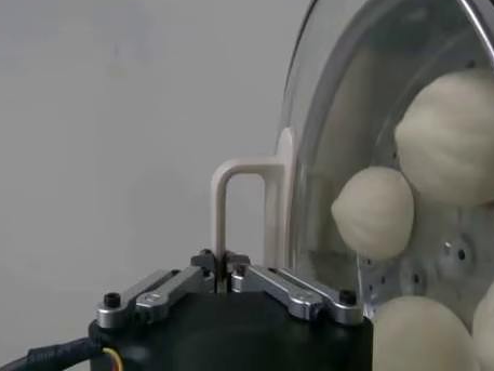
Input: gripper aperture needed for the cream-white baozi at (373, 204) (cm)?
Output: ~6.1 cm
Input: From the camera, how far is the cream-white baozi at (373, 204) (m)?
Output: ~0.274 m
